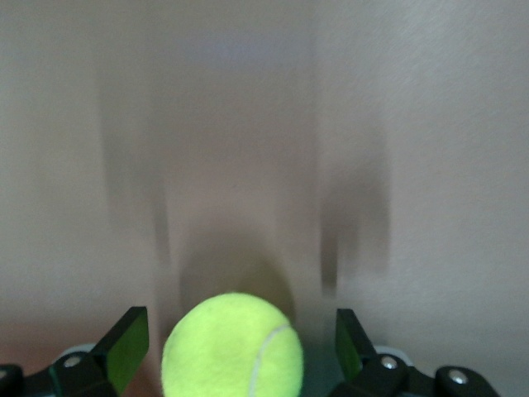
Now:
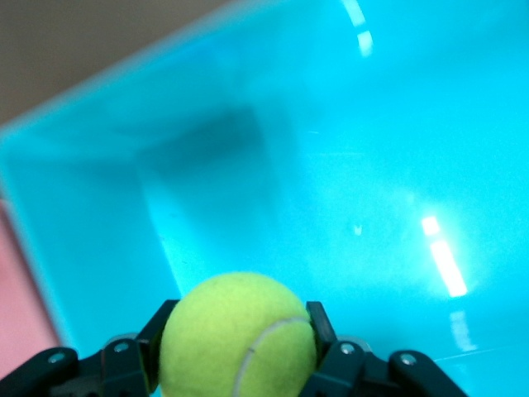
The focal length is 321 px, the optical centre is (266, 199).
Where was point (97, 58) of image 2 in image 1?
[208, 274]
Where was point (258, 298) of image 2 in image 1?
moved
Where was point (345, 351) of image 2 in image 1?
on the gripper
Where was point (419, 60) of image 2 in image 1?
out of view
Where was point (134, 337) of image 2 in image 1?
on the gripper
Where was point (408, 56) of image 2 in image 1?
out of view
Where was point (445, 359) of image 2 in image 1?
out of view
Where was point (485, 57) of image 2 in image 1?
out of view
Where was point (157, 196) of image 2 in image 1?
out of view
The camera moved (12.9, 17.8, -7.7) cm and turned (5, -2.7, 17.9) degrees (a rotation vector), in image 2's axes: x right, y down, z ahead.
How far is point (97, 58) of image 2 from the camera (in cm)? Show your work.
In image 1: (208, 274)
Lens distortion: small
With the camera's turn undone = (208, 274) rotated by (-5, 2.7, -17.9) degrees = (253, 316)
Shift in y = 316 - 58 = 258 px
Pixels from centre = 316 - 199 = 117 px
Depth = (focal length × move down - pixels from centre × move ahead) / shift = (321 × 17.8 - 117 × (-7.7)) / 258 = (5713.8 - (-900.9)) / 258 = 6614.7 / 258 = 25.6 cm
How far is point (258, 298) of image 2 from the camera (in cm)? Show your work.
In image 1: it moved, so can't triangulate
Depth ≈ 12.9 cm
